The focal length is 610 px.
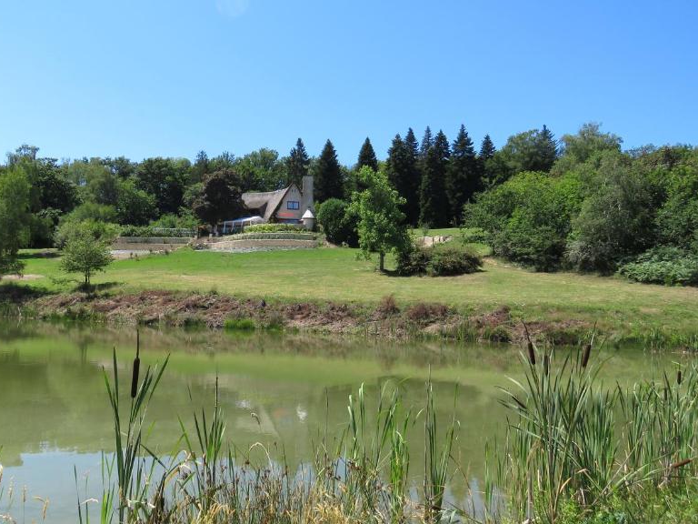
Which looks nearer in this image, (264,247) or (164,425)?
(164,425)

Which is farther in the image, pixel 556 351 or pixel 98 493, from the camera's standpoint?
pixel 556 351

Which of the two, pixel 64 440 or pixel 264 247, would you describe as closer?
pixel 64 440

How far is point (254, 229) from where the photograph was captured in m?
52.3

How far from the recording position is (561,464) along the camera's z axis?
4785 millimetres

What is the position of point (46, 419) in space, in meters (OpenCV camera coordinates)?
(-5.18, 2.71, 10.11)

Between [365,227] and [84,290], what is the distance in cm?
1522

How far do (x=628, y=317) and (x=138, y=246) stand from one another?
1539 inches

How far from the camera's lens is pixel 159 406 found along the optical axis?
11130 mm

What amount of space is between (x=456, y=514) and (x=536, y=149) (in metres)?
78.6

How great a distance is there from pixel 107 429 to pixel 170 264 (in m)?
32.0

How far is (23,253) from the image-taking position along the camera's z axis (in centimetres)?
4962

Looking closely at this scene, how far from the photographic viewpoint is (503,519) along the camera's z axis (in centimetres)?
510

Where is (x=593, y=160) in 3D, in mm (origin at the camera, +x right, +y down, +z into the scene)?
(16699, -6937, 42856)

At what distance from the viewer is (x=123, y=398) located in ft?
35.4

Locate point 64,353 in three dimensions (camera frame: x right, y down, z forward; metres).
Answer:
(-8.83, 2.83, 18.30)

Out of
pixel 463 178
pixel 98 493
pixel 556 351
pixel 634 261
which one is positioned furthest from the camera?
pixel 463 178

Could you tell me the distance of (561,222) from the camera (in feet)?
119

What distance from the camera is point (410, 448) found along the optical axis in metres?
8.43

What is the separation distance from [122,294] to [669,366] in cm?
2245

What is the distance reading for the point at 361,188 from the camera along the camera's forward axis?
75.5m

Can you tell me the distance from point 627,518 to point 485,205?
3793 cm

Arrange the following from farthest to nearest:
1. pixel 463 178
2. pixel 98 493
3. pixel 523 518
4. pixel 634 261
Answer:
pixel 463 178, pixel 634 261, pixel 98 493, pixel 523 518
